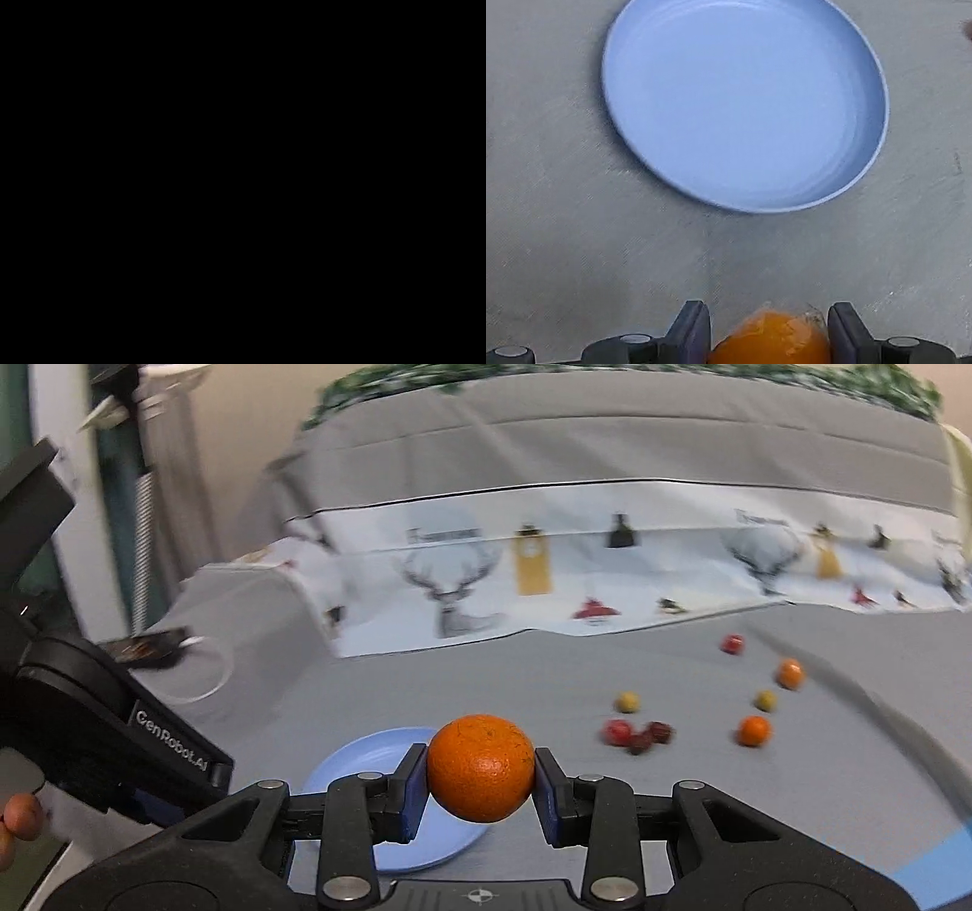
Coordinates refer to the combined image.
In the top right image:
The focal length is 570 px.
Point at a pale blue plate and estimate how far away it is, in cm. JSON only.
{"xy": [744, 89], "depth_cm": 39.4}
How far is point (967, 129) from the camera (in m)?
0.441
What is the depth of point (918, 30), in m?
0.470
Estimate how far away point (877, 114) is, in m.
0.397
